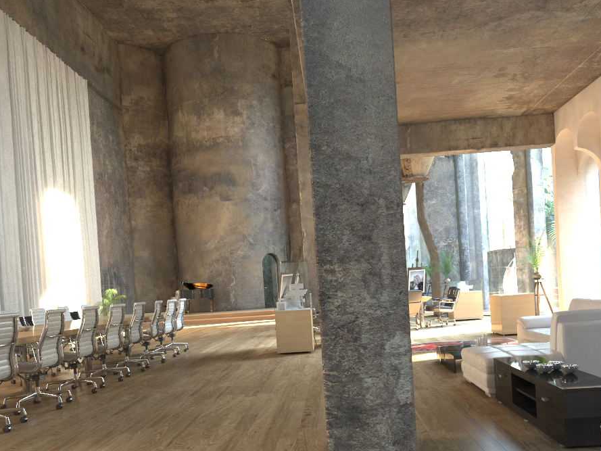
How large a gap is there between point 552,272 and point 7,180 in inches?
869

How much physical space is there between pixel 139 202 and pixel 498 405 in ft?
72.7

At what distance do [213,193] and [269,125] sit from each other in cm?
380

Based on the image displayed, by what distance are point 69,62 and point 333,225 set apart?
19952mm

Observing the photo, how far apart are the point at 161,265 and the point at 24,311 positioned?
1005 centimetres

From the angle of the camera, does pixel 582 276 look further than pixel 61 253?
No

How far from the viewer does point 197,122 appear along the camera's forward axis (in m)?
25.0

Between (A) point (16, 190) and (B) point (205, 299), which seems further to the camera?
(B) point (205, 299)

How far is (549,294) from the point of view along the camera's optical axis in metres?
26.0

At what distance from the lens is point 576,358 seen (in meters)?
5.07

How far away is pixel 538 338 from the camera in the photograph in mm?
6987

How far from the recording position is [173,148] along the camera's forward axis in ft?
85.3

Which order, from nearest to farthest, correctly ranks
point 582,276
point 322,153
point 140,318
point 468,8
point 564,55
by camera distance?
point 322,153, point 468,8, point 564,55, point 140,318, point 582,276

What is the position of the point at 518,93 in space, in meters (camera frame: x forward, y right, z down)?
(9.45, 3.36, -2.01)

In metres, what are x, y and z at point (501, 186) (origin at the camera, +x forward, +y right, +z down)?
(18.22, 6.10, -1.17)

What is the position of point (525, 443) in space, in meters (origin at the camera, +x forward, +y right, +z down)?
(3.63, 1.44, 1.38)

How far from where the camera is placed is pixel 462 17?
668 cm

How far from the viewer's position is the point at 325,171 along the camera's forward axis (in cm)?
300

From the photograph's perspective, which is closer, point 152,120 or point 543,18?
point 543,18

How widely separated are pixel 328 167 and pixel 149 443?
2.59 meters

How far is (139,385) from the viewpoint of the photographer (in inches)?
285

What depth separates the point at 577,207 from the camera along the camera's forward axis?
1054 cm

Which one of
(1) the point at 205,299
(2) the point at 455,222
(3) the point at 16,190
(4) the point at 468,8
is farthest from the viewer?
(1) the point at 205,299
